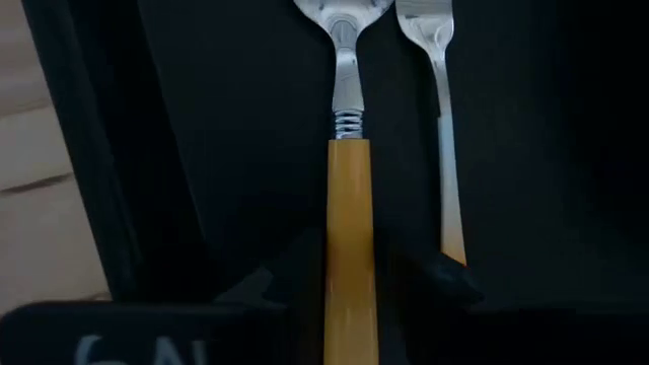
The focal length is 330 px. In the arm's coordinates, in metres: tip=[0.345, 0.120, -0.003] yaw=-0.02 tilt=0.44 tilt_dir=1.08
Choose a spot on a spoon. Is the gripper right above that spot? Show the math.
Spoon: pixel (349, 252)
Spot straight below the gripper: (357, 242)
Error right in the picture ≈ -0.005 m
Error up in the picture ≈ -0.001 m
Picture right, in the arm's axes = (cos(yaw), sin(yaw)) = (cos(-0.02), sin(-0.02)) = (1.000, -0.020)
Picture up, in the arm's axes = (-sin(yaw), cos(yaw)) = (0.020, 1.000)
Move = error right · picture right + error up · picture up = -0.005 · (1.000, -0.020) + (-0.001) · (0.020, 1.000) = (-0.005, -0.001) m
New position = tip + move = (0.345, 0.120) + (-0.005, -0.001) = (0.340, 0.119) m
Length of the move = √((-0.005)² + (-0.001)²) = 0.005 m
Lined up (within 0.02 m)? 0.005 < 0.02, so yes
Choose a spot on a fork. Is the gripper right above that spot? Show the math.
Fork: pixel (448, 142)
Spot straight below the gripper: (357, 242)
Error right in the picture ≈ 0.027 m
Error up in the picture ≈ 0.033 m
Picture right, in the arm's axes = (cos(yaw), sin(yaw)) = (cos(-0.02), sin(-0.02)) = (1.000, -0.020)
Picture up, in the arm's axes = (-sin(yaw), cos(yaw)) = (0.020, 1.000)
Move = error right · picture right + error up · picture up = 0.027 · (1.000, -0.020) + 0.033 · (0.020, 1.000) = (0.028, 0.032) m
New position = tip + move = (0.345, 0.120) + (0.028, 0.032) = (0.373, 0.152) m
Length of the move = √(0.028² + 0.032²) = 0.043 m
Lined up (within 0.02 m)? 0.043 ≥ 0.02, so no
